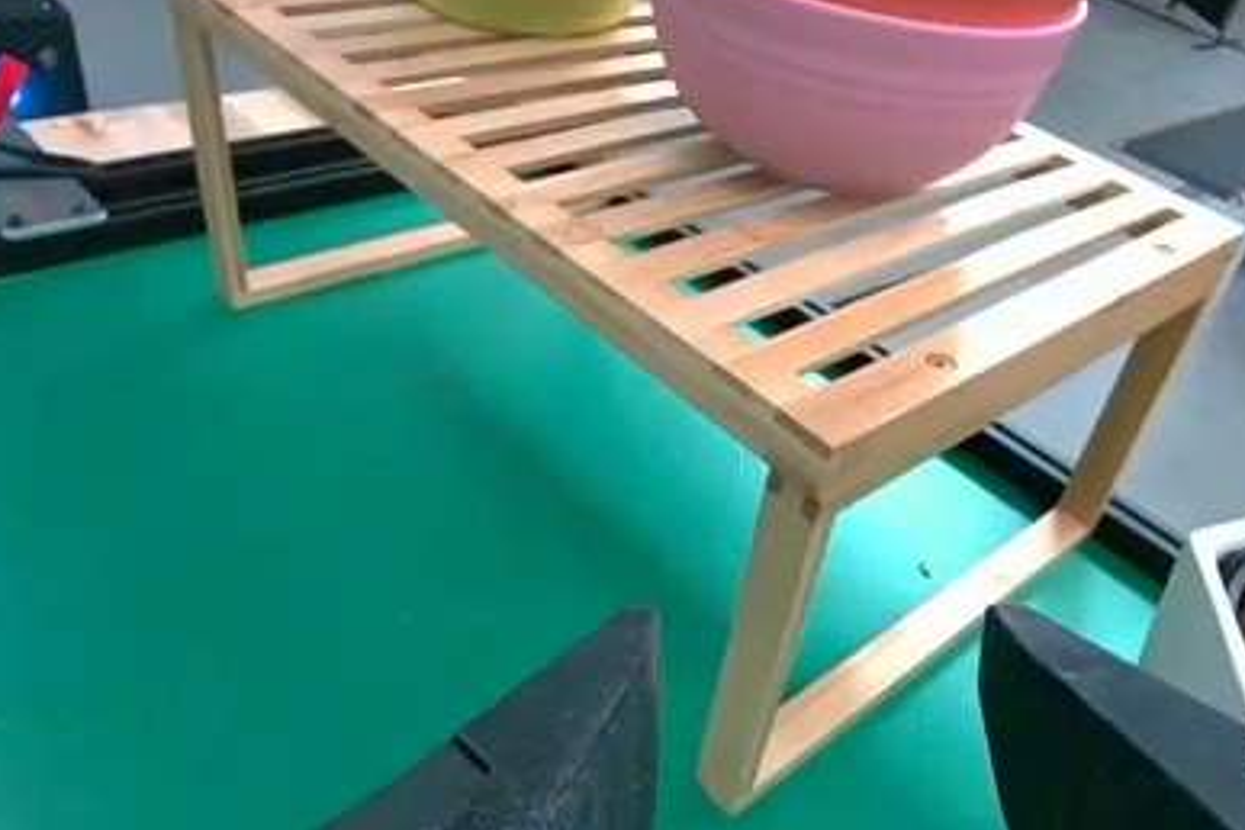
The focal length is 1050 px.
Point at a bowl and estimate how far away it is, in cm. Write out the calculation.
Position in the image: (863, 101)
Opposite edges: (657, 31), (1024, 112)
Span in pixels = sqrt((1024 - 657)^2 + (112 - 31)^2) = 376 px
True span ≈ 13.0 cm
Distance = focal length * true span / span in pixels = 1050 * 13.0 / 376 = 36.3 cm
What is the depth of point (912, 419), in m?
0.290
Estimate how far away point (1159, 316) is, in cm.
38.7
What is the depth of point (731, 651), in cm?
33.5
